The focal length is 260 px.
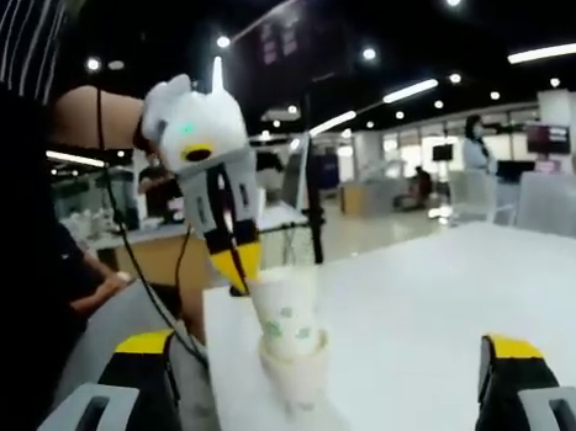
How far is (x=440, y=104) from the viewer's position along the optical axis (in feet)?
16.45

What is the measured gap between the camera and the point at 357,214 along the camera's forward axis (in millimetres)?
5591

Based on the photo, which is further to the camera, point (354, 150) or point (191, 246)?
point (354, 150)

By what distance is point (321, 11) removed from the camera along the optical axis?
56.3 centimetres

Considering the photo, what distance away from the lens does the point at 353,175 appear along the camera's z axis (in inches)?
240.27

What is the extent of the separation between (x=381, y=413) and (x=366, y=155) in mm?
6131

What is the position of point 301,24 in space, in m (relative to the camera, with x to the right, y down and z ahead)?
(0.017, -0.565, 0.621)

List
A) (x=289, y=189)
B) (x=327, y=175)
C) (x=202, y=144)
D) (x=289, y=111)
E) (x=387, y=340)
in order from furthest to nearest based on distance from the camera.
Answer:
(x=327, y=175) → (x=289, y=111) → (x=289, y=189) → (x=387, y=340) → (x=202, y=144)

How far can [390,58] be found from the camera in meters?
3.35

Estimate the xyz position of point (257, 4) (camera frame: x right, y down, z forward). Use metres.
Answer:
(-0.419, -2.184, 2.051)

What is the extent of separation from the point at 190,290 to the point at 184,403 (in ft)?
5.56

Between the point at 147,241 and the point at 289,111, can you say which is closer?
the point at 147,241

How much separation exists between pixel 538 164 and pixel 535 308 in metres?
2.87

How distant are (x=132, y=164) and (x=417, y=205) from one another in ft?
22.89

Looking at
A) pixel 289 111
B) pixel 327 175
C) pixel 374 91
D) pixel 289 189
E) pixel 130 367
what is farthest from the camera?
pixel 327 175

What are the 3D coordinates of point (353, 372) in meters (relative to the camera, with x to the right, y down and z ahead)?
(0.084, 0.220, 0.309)

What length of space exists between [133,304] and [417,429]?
15.25 inches

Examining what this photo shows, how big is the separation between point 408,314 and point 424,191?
19.093 feet

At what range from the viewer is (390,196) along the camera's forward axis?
5.41 meters

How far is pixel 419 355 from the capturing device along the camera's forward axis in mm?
310

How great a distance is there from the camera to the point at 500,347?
0.07 m

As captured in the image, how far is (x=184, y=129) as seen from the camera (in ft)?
0.60
